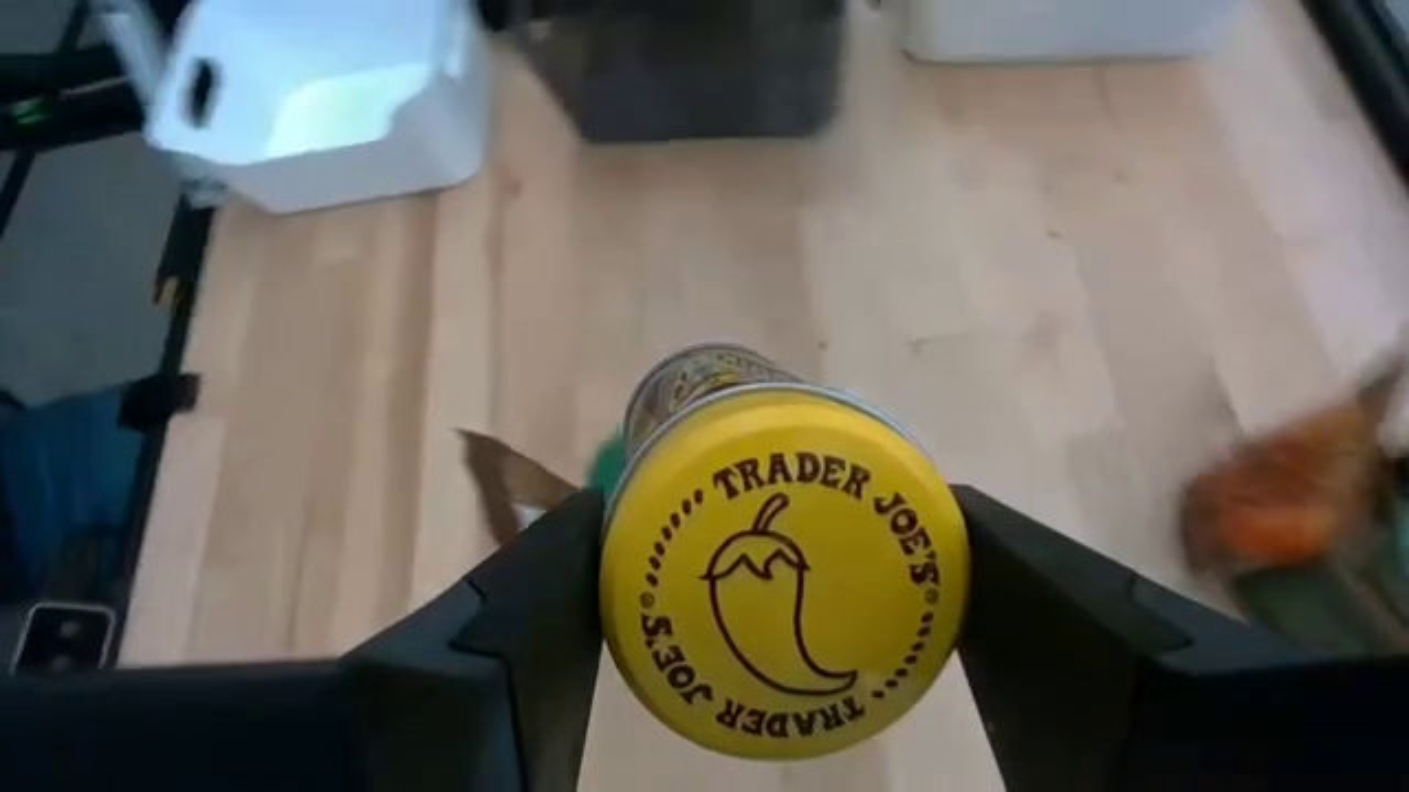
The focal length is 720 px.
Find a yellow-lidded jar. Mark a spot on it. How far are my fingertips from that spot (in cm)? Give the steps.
Where the fingertips would meet: at (778, 520), depth ≈ 10.9 cm
Yellow-lidded jar: at (784, 553), depth ≈ 9.0 cm
Forward = object depth - fingertip depth = 9.0 - 10.9 = -1.9 cm
Right of the fingertips ≈ -0.1 cm
Down from the fingertips ≈ 0.1 cm
Straight-line distance = √(forward² + right² + down²) = √((-1.9)² + (-0.1)² + 0.1²) = 1.9 cm
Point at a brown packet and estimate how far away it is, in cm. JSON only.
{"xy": [520, 487], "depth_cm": 28.6}
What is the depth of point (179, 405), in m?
0.46
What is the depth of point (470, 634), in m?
0.07
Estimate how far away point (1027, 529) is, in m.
0.09
